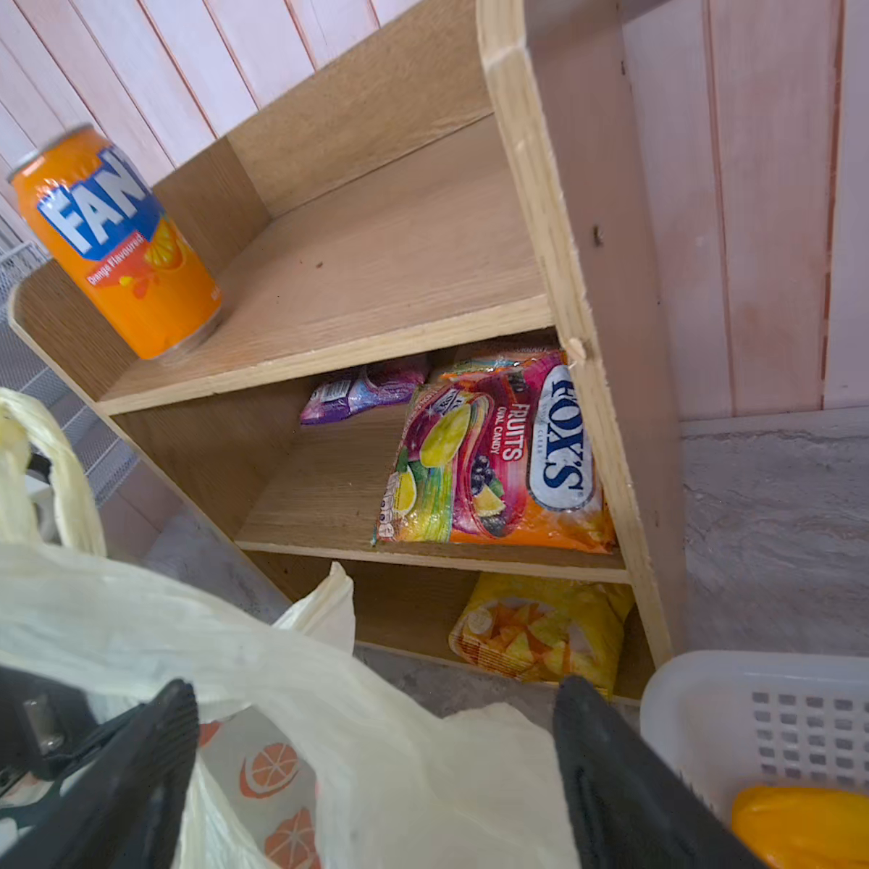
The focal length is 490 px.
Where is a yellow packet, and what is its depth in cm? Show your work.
Position in the image: (535, 628)
Endpoints: (463, 612), (622, 642)
Size in pixels = √((622 - 463)² + (642 - 612)²) = 162 px
Real size ≈ 12.1 cm
Depth = focal length × real size / size in pixels = 490 × 12.1 / 162 = 36.6 cm
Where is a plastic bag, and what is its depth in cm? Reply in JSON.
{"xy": [492, 478], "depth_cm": 27.8}
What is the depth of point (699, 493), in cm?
42.8
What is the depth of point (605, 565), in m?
0.242
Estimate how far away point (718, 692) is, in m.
0.249
